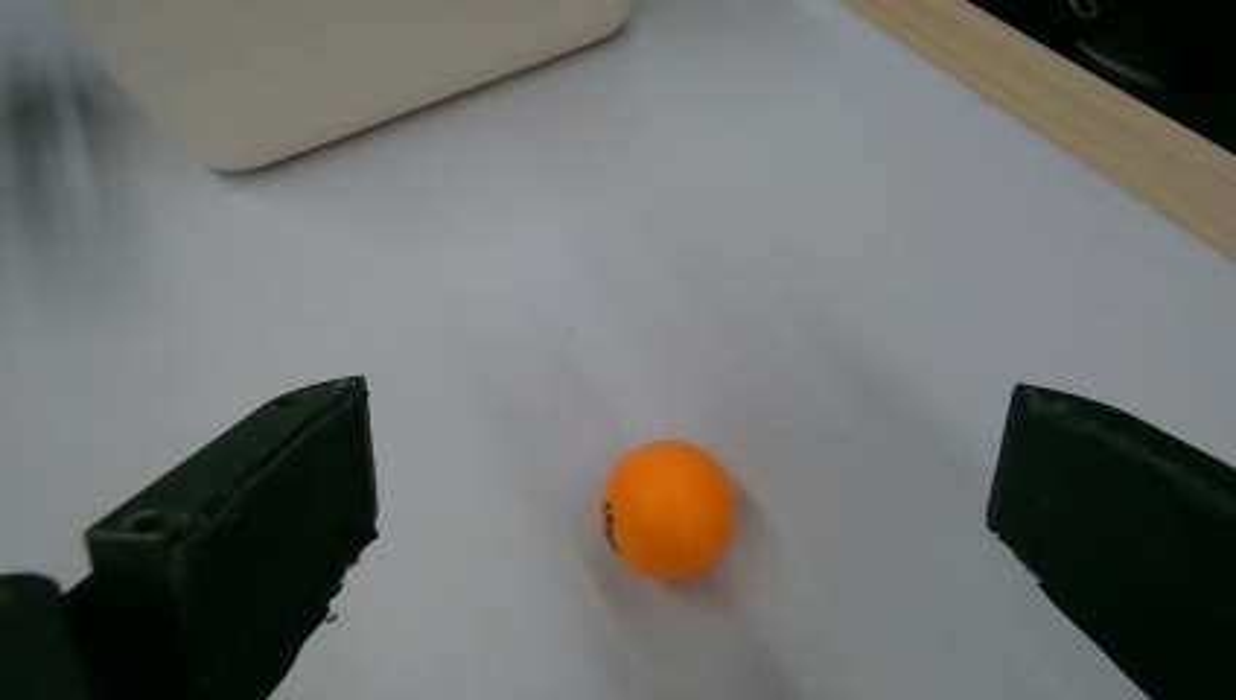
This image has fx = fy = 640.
Vertical direction in the photo, the small smooth plastic ball to the white plastic bin near x=351, y=68: up.
Compared with the small smooth plastic ball, the white plastic bin near x=351, y=68 sits to the left in the photo.
Camera depth of the white plastic bin near x=351, y=68 relative to the small smooth plastic ball: farther.
